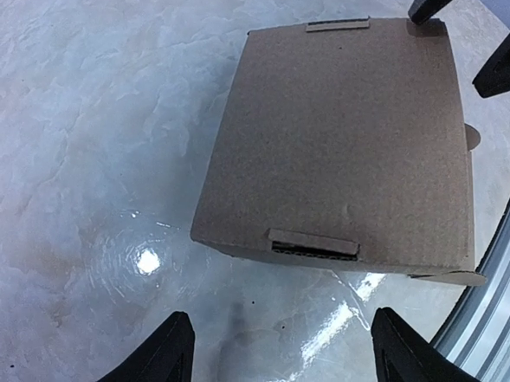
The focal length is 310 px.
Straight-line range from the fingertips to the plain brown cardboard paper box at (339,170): 2.3 in.
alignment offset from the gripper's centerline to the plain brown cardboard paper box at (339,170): 0.8 in right, 1.6 in up.
